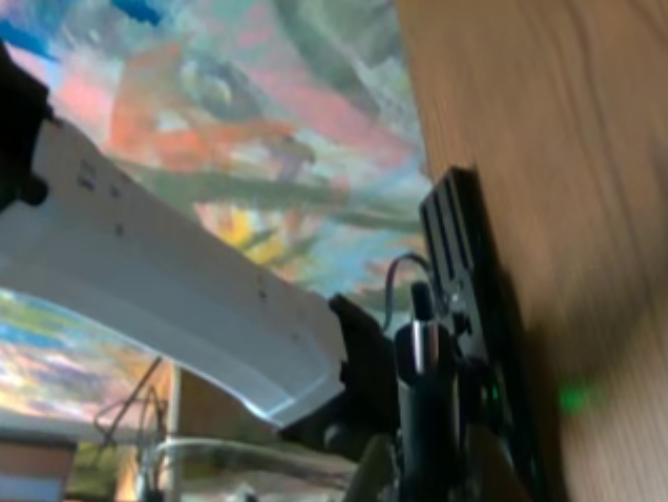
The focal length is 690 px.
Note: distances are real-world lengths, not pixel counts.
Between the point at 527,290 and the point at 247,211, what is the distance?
2.610 feet

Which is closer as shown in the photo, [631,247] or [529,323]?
[631,247]

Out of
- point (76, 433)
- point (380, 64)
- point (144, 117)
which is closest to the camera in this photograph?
point (380, 64)

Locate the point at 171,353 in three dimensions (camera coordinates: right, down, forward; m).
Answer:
(-0.075, 0.048, 0.335)

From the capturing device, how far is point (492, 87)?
1.861ft

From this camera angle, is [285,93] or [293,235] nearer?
[285,93]

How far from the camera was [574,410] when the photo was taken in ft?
1.381

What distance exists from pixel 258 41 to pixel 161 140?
244 mm

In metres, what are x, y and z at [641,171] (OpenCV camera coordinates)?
(0.186, -0.048, 0.393)

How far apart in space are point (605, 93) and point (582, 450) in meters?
0.230

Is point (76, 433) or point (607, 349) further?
point (76, 433)

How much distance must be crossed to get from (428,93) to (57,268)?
47.5 cm

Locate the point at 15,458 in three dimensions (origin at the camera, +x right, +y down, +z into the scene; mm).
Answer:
(-680, 447, 1566)

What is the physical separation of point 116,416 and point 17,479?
11.40 inches

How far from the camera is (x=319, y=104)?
1.008 m

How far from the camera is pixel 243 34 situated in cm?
90.2

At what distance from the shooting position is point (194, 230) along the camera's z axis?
33.4 cm

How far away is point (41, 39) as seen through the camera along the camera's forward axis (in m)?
0.892

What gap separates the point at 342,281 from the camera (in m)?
1.436

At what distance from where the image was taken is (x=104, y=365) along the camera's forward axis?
168.5cm

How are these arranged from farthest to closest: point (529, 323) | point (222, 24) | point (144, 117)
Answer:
point (144, 117), point (222, 24), point (529, 323)

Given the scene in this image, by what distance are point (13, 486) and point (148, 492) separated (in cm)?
43.6

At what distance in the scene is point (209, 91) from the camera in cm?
98.1
